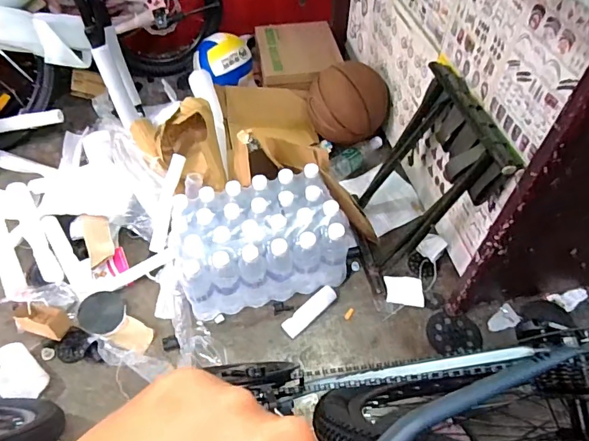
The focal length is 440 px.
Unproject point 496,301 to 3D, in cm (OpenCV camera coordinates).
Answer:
(47.4, 19.4, 107.8)

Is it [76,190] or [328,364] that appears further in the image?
[76,190]

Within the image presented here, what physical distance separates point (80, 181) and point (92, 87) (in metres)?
0.481

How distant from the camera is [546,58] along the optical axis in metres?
0.733

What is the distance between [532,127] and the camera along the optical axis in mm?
784

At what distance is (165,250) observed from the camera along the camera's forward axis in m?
1.071

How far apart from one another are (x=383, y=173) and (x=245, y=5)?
2.987 feet

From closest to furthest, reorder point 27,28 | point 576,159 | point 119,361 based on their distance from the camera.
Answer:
point 576,159 → point 119,361 → point 27,28

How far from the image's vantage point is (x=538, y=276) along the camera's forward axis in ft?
3.358

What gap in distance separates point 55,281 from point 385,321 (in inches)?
31.93

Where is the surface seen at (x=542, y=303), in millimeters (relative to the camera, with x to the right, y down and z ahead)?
(582, 198, 1090)

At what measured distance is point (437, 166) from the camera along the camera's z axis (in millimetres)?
1137

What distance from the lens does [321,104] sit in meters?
1.315

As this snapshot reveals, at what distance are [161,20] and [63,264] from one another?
3.051ft

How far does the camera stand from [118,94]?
132.2cm

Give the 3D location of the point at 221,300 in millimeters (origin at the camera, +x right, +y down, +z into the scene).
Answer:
(-176, 191, 1039)

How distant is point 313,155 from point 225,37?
2.181 feet

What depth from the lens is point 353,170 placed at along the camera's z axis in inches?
51.97

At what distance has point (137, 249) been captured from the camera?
1.161 meters

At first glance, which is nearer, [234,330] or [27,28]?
[234,330]

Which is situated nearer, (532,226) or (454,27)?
(532,226)

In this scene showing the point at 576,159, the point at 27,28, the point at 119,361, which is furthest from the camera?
the point at 27,28

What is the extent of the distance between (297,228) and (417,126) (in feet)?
1.247
